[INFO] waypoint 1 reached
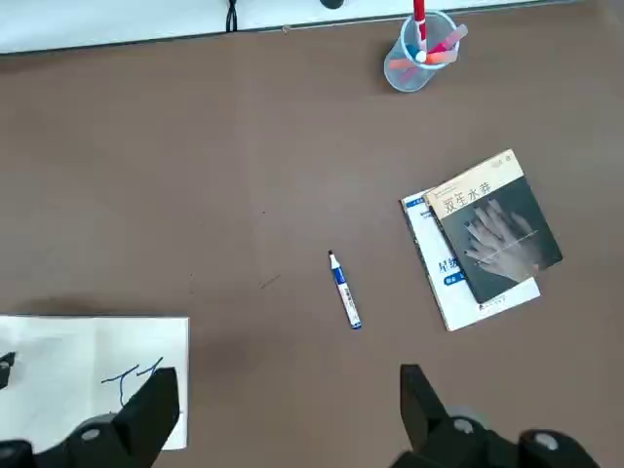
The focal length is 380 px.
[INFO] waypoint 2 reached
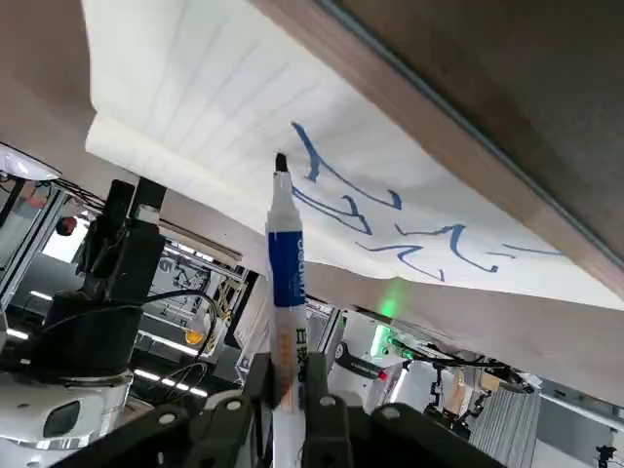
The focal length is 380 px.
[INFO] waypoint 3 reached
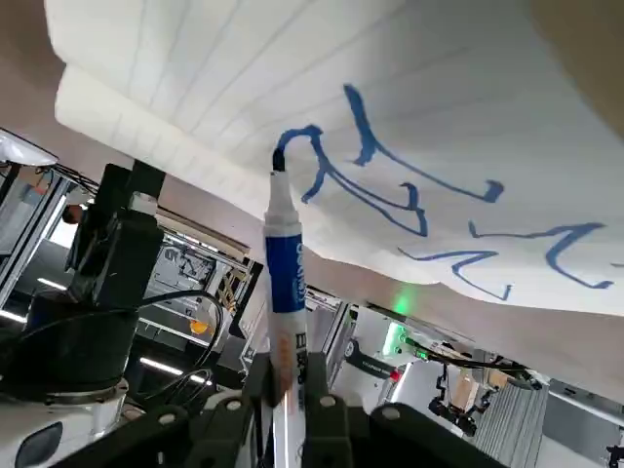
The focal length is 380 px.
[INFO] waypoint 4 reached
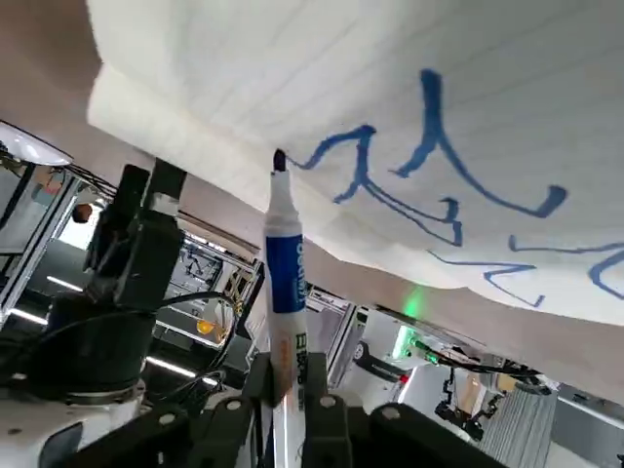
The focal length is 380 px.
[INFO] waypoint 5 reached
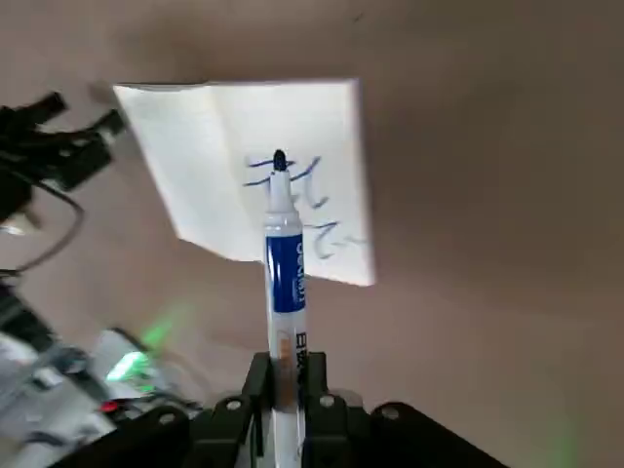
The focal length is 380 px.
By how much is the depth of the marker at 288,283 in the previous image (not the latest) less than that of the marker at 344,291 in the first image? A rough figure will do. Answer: 49 cm
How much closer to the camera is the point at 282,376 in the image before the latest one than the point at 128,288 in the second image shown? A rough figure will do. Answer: 16 cm
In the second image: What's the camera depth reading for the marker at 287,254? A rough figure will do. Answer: 13 cm
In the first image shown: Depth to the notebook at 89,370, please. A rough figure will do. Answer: 59 cm
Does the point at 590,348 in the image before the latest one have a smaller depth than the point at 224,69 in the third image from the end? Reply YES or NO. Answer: NO
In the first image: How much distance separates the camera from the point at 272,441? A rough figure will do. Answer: 62 cm
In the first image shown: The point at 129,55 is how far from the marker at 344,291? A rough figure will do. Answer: 53 cm
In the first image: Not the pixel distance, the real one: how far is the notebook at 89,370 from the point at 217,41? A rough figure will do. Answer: 57 cm
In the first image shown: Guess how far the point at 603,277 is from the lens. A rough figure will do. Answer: 66 cm
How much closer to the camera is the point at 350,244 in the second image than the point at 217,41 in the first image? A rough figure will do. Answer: 39 cm
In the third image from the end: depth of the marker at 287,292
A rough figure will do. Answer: 13 cm
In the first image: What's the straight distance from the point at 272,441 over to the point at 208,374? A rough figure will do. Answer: 15 cm
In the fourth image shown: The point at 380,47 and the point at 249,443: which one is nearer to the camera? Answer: the point at 380,47
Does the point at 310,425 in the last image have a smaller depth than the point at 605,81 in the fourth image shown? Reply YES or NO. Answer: NO
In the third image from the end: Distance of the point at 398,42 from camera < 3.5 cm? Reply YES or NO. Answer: NO
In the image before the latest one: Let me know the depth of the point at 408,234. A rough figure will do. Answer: 17 cm
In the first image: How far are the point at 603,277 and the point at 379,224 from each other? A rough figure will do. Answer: 41 cm
